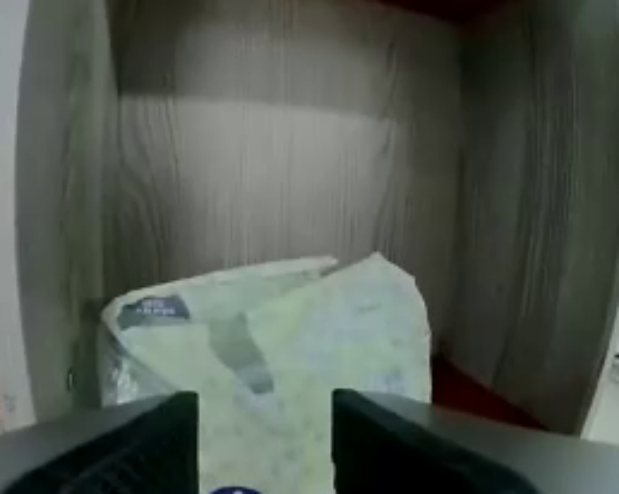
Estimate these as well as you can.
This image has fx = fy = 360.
In this image, the depth of the divider at (44, 135) is roughly 0.082 m.
In this image, the depth of point (401, 29) is roughly 0.231 m.
In this image, the depth of the shelf at (550, 183) is roughly 0.194 m.
In this image, the depth of point (106, 17) is roughly 0.132 m.
In this image, the depth of point (87, 37) is roughly 0.110 m.
In this image, the depth of point (440, 217) is roughly 0.266 m.
The additional distance from the camera to point (497, 310), beyond point (572, 25), is 0.070 m.
In camera coordinates, point (495, 370) has a depth of 0.232 m.
